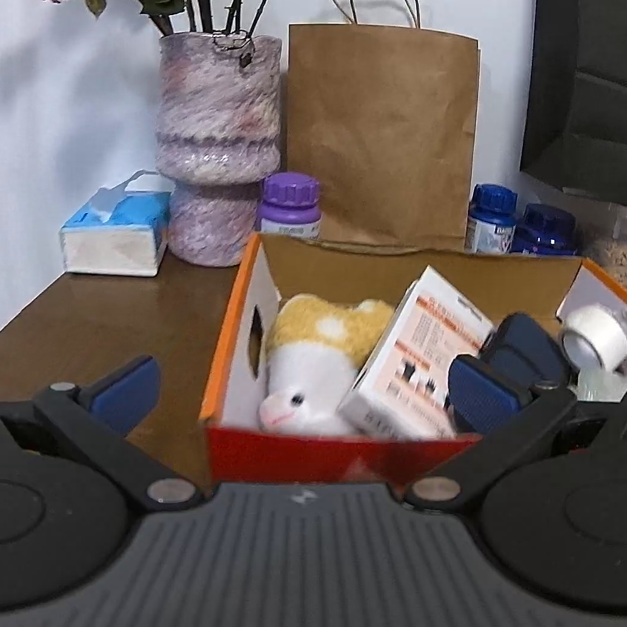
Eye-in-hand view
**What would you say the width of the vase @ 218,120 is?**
12.2 cm.

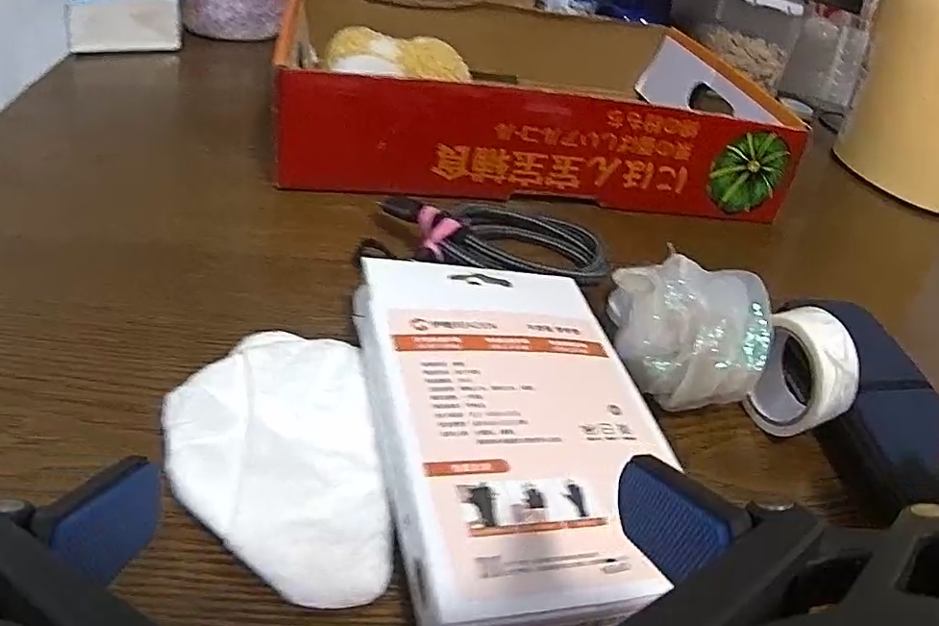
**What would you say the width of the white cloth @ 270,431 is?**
6.6 cm.

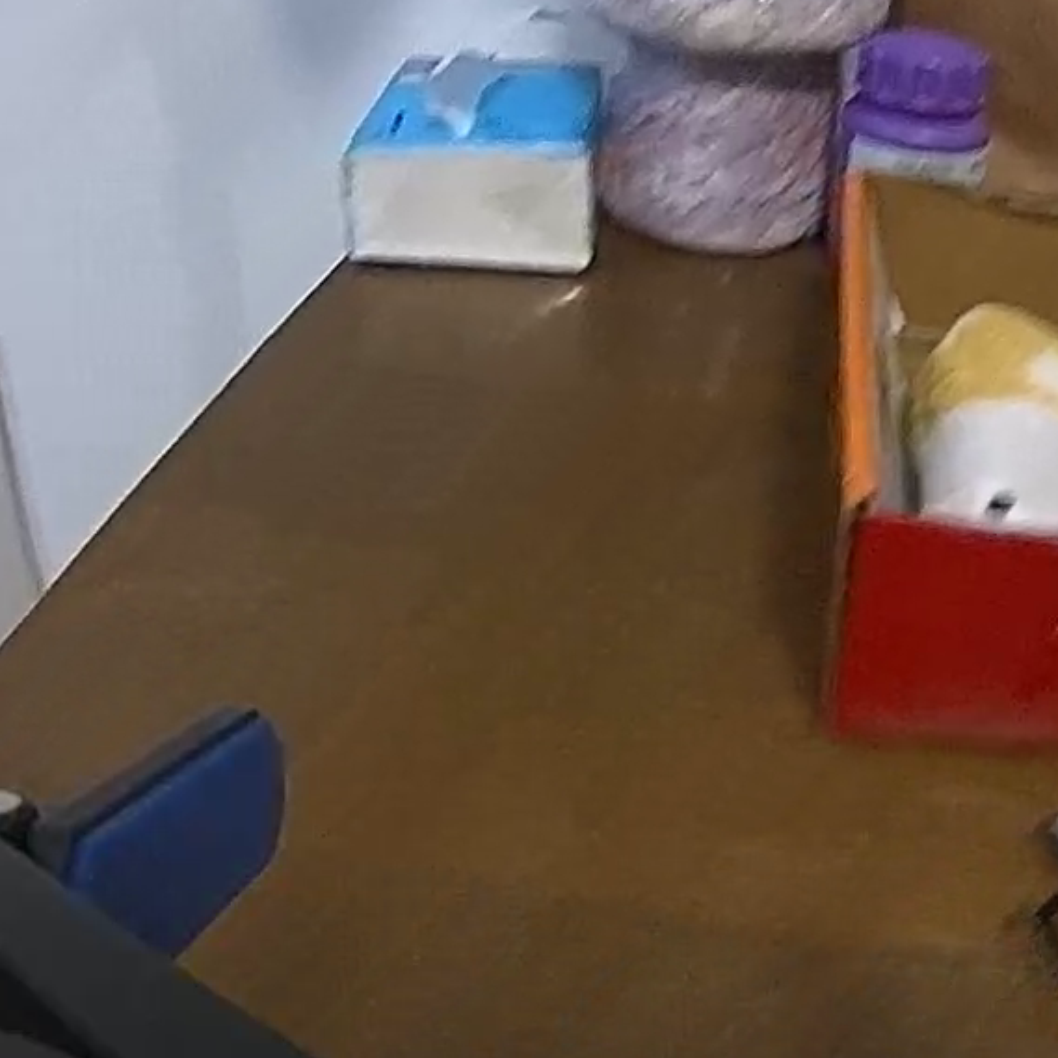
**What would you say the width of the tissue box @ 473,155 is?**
10.4 cm.

